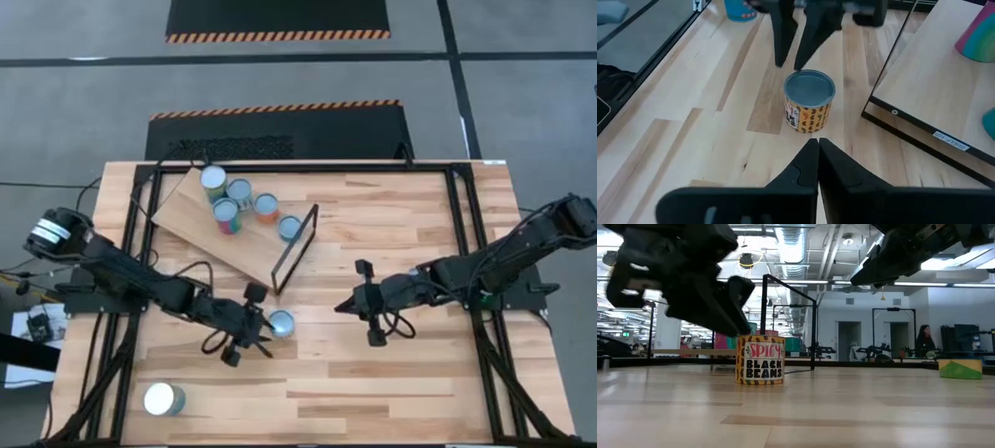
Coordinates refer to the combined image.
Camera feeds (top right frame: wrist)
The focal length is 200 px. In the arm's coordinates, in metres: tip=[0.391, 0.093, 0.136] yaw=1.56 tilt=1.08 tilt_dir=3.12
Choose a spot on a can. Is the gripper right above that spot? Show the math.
Can: pixel (810, 99)
Spot straight below the gripper: (805, 218)
Offset right in the picture ≈ 0.006 m
Offset up in the picture ≈ 0.115 m
Picture right, in the arm's axes = (cos(yaw), sin(yaw)) = (cos(1.56), sin(1.56)) = (0.011, 1.000)
Picture up, in the arm's axes = (-sin(yaw), cos(yaw)) = (-1.000, 0.011)
Move = offset right × picture right + offset up × picture up = 0.006 × (0.011, 1.000) + 0.115 × (-1.000, 0.011) = (-0.115, 0.007) m
New position = tip + move = (0.391, 0.093) + (-0.115, 0.007) = (0.276, 0.100) m
Distance to move = √((-0.115)² + 0.007²) = 0.115 m
Lined up (within 0.02 m)? 0.115 ≥ 0.02, so no
